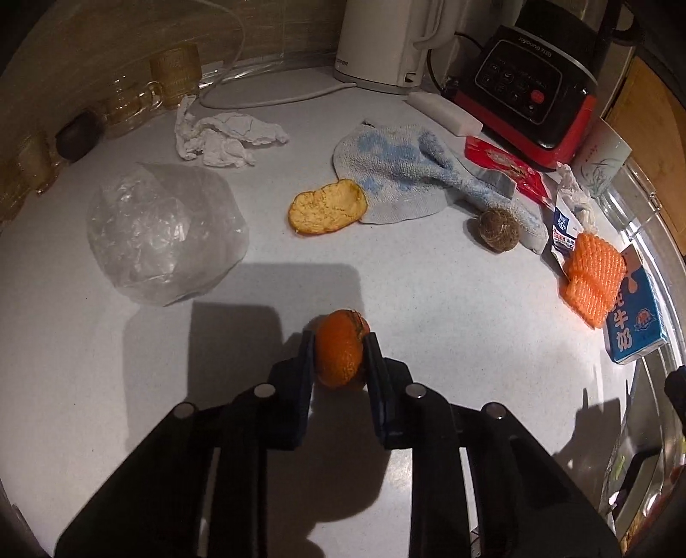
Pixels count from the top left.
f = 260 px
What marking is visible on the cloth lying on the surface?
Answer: Blue patches on a pale background
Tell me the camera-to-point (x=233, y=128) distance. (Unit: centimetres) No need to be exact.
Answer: 20
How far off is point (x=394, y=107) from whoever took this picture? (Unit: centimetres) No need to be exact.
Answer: 29
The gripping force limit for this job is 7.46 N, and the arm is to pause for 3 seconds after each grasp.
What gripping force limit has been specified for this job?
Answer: 7.46 N
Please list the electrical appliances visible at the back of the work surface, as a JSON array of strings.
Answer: ["white electric kettle", "black and red appliance base with a control panel"]
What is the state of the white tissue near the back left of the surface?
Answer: The white tissue is crumpled.
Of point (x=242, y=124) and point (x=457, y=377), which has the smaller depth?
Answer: point (x=457, y=377)
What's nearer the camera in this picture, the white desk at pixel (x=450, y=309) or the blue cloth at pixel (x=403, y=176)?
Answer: white desk
